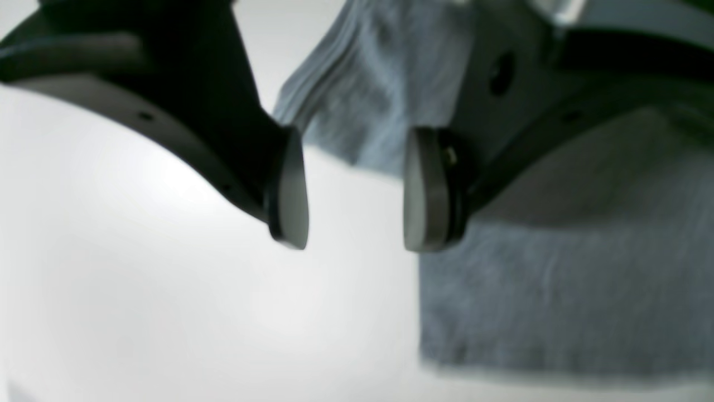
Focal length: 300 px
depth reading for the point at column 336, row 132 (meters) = 0.192
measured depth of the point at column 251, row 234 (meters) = 0.218
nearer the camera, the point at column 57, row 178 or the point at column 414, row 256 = point at column 414, row 256
